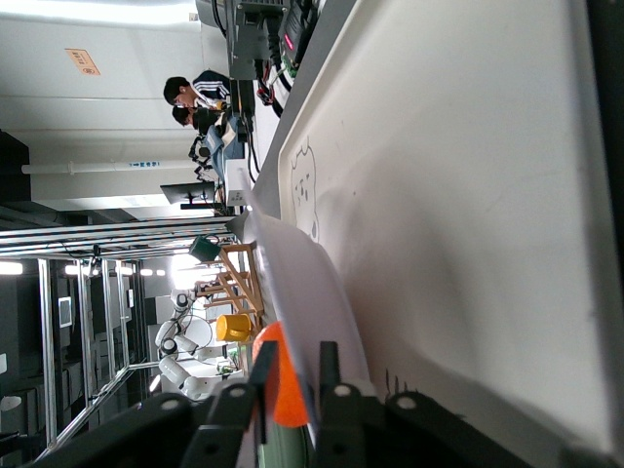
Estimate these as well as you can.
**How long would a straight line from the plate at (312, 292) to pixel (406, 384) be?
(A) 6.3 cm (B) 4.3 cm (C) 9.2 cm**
(A)

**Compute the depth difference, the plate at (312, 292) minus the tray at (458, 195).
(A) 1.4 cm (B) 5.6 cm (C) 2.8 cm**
(B)

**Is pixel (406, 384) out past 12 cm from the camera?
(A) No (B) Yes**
(B)

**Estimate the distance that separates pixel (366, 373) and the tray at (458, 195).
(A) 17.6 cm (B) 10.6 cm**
(B)

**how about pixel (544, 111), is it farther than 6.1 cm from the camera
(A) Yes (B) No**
(A)

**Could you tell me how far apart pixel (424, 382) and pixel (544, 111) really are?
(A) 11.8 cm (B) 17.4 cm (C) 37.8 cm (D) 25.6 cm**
(A)

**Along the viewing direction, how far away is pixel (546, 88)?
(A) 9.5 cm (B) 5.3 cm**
(A)

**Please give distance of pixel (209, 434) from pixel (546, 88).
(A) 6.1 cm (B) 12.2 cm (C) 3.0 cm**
(B)

